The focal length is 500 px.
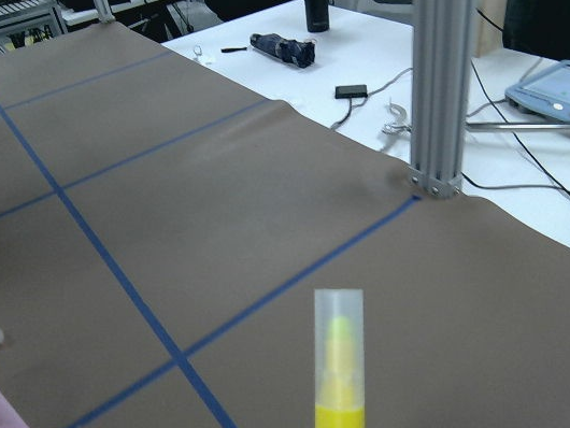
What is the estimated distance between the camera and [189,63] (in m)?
1.124

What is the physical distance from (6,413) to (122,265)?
24.0 cm

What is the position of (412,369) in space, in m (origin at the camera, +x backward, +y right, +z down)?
(-0.447, 0.115, 0.141)

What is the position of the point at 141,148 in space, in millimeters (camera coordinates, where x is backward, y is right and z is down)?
(-837, -240, -109)

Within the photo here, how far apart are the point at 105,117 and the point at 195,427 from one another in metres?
0.687

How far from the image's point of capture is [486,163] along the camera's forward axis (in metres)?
0.858

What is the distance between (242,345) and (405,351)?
0.158m

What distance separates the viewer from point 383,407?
0.422m

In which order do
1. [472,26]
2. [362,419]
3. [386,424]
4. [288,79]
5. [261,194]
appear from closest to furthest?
1. [362,419]
2. [386,424]
3. [472,26]
4. [261,194]
5. [288,79]

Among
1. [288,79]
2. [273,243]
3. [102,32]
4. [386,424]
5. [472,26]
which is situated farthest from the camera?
[102,32]

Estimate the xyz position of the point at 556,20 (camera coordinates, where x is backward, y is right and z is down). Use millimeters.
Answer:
(-1314, 733, -522)

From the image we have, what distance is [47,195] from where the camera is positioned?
0.756 m

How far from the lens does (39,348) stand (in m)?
0.521

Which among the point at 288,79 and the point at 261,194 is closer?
the point at 261,194

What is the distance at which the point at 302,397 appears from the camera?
1.440 ft

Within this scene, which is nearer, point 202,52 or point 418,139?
point 418,139

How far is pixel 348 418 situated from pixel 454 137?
491mm

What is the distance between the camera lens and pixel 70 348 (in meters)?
0.515

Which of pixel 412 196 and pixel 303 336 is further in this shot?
pixel 412 196

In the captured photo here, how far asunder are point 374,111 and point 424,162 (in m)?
0.461

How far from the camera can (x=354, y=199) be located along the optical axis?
0.657m

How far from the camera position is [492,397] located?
1.366ft

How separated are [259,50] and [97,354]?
43.72 inches
